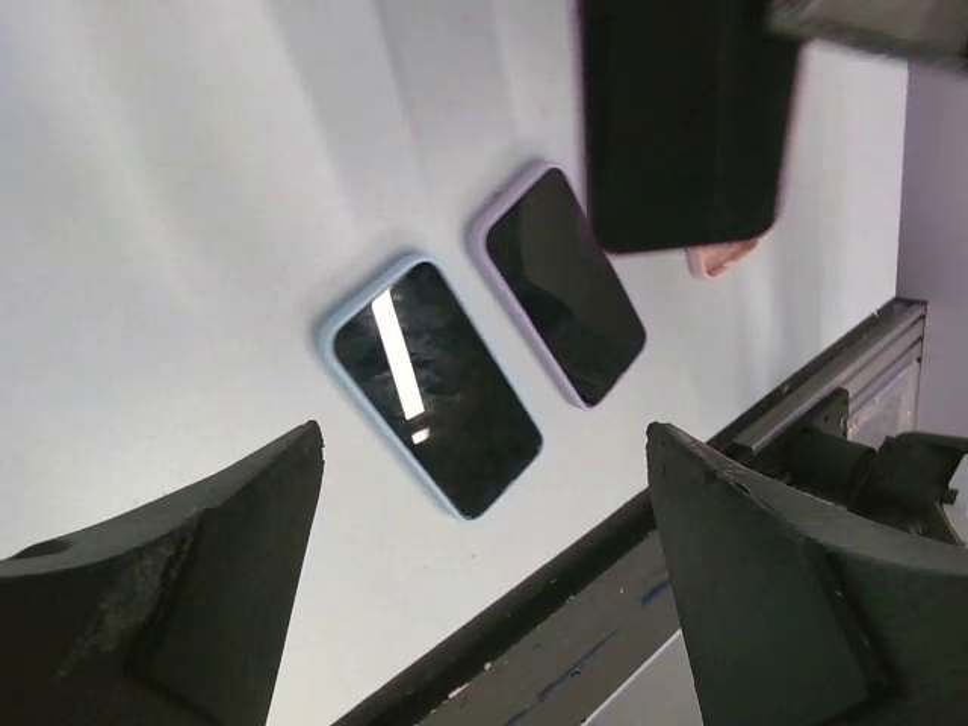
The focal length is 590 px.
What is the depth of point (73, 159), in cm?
21.3
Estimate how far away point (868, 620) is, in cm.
6.2
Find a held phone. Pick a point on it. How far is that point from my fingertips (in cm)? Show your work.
Where the fingertips would meet: at (481, 438), depth ≈ 14.9 cm
Held phone: at (688, 129), depth ≈ 19.4 cm
Ahead = object depth − fingertip depth = 19.4 − 14.9 = 4.5 cm
Right of the fingertips ≈ 6.8 cm
Down from the fingertips ≈ -9.6 cm
Distance = √(ahead² + right² + down²) = √(4.5² + 6.8² + (-9.6)²) = 12.6 cm
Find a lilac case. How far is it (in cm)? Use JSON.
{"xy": [560, 288], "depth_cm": 34.9}
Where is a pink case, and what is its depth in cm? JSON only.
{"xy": [729, 260], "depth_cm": 45.5}
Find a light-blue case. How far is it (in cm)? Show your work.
Pixel: (431, 386)
Opposite edges: (382, 432), (488, 347)
Apparent size = √((488 − 382)² + (432 − 347)²) = 136 px
Physical size ≈ 7.4 cm
Distance from the camera = focal length × physical size / apparent size = 590 × 7.4 / 136 = 32.1 cm
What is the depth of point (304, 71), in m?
0.253
